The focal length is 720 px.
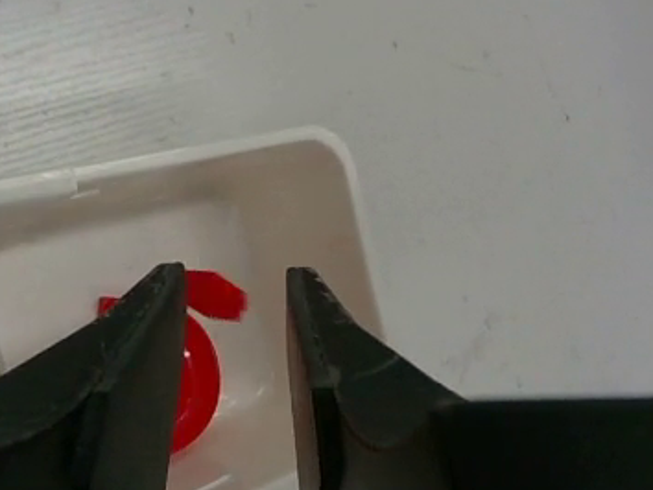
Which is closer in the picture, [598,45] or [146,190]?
[146,190]

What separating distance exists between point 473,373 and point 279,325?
0.114m

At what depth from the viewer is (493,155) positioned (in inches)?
14.11

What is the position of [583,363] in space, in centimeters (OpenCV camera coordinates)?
(13.2, 6.1, 38.7)

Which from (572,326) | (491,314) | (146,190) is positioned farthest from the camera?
(572,326)

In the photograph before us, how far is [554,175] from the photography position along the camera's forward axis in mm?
387

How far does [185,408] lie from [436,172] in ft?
0.537

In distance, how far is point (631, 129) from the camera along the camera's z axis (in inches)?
17.16

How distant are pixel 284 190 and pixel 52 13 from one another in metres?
0.098

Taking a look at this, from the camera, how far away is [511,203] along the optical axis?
364mm

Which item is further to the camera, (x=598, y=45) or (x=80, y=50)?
(x=598, y=45)

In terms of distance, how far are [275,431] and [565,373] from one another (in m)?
0.194

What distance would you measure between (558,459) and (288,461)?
0.188m

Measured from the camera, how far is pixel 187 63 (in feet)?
0.855

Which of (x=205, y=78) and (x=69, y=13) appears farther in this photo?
(x=205, y=78)

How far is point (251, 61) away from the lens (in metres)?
0.278

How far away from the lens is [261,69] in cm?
28.0

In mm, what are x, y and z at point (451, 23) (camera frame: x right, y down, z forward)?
(60, -108, 349)

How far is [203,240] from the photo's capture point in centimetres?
25.7

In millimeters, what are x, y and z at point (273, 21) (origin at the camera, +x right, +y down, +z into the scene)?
(-21, -90, 285)

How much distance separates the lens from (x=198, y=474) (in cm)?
21.3

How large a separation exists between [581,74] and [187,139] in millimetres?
252

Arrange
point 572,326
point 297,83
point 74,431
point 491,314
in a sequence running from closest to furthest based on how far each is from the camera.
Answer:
1. point 74,431
2. point 297,83
3. point 491,314
4. point 572,326
